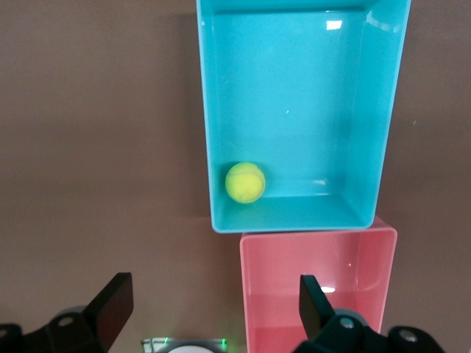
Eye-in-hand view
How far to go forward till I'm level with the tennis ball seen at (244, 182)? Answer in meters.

Still 0.284 m.

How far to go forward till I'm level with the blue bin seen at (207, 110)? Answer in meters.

Still 0.207 m.

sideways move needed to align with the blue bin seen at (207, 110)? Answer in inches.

Something like 0.9 in to the left.

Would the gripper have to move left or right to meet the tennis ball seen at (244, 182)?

It's right for the tennis ball seen at (244, 182).

